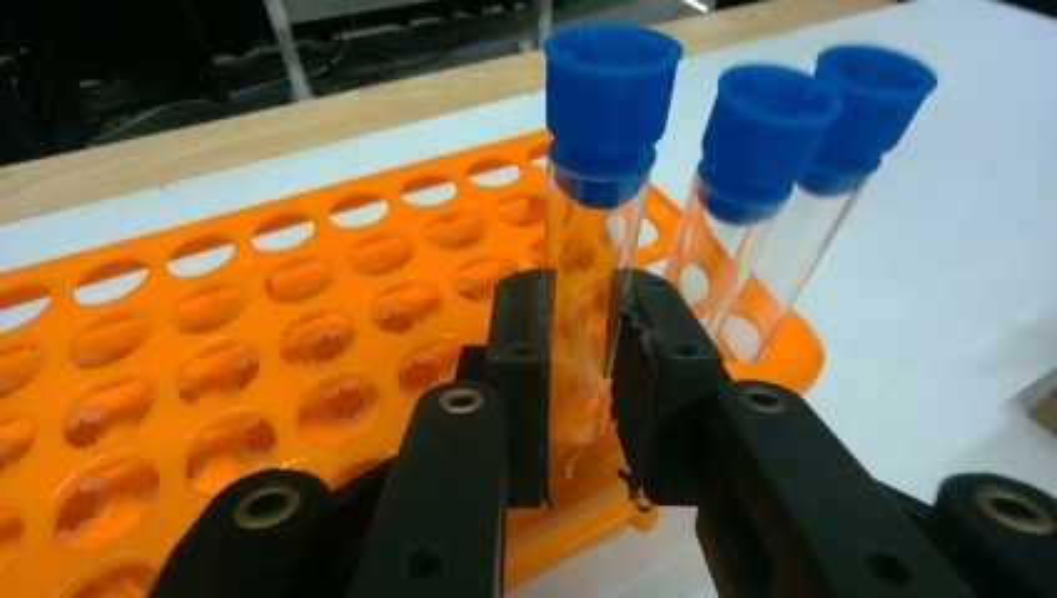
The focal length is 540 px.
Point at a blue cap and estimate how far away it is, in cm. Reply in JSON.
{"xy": [612, 61], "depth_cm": 6.3}
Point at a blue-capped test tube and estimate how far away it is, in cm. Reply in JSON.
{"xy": [883, 80], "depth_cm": 7.9}
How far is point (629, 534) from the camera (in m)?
0.146
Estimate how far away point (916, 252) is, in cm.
22.5
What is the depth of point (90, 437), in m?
0.116
